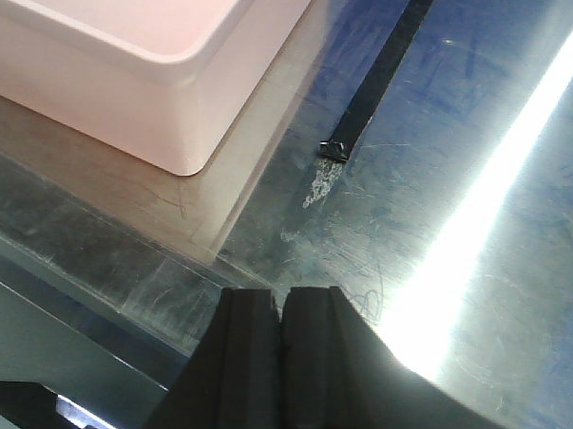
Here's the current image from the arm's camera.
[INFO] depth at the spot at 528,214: 10.8 in
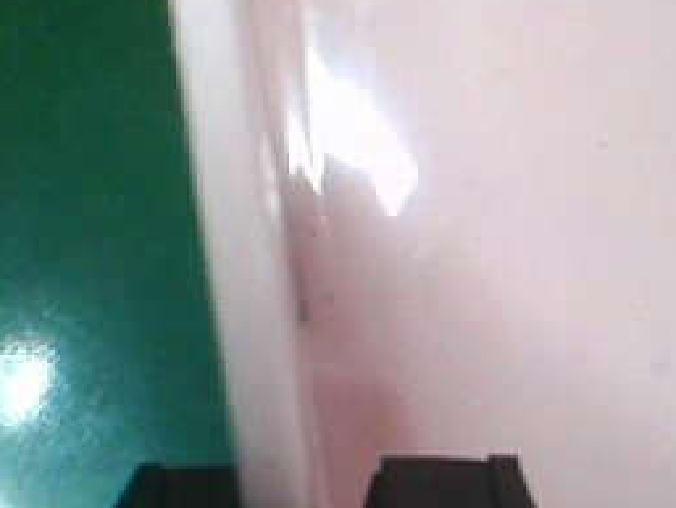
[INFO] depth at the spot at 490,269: 8.0 in
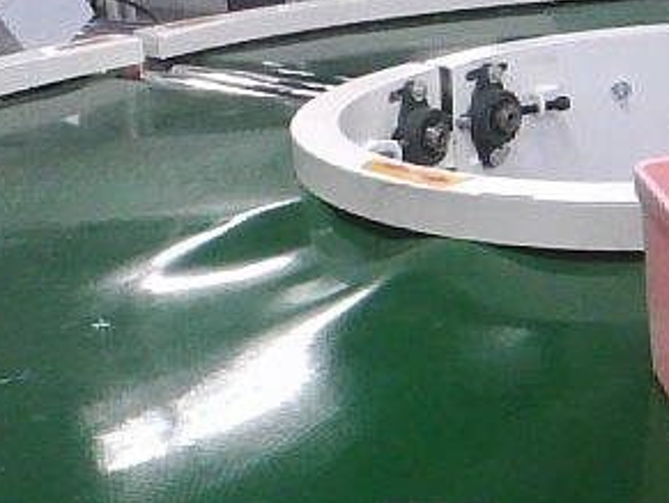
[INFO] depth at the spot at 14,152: 41.9 in
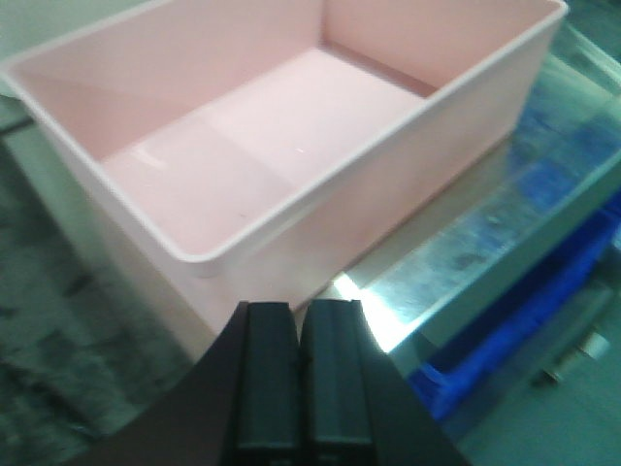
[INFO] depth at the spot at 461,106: 11.1 in
